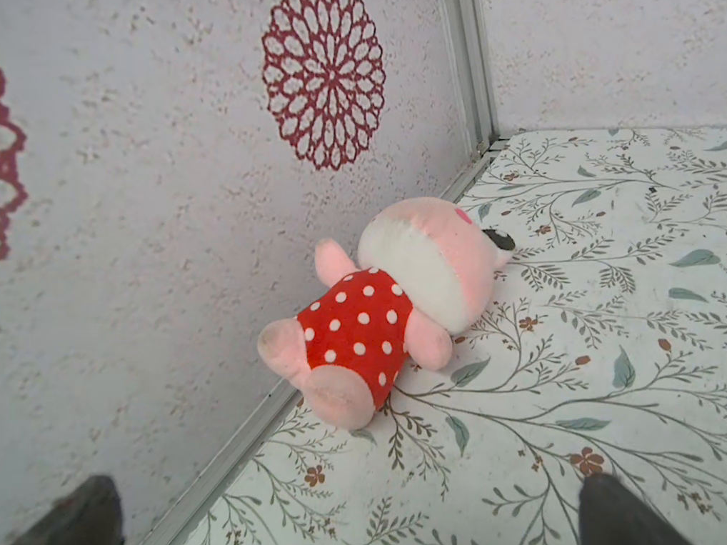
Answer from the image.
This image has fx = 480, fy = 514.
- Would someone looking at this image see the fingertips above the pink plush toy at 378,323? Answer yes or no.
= no
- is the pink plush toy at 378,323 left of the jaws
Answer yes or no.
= no
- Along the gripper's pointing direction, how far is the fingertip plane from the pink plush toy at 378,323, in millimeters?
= 196
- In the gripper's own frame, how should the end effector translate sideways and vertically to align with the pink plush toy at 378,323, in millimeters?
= right by 18, down by 108
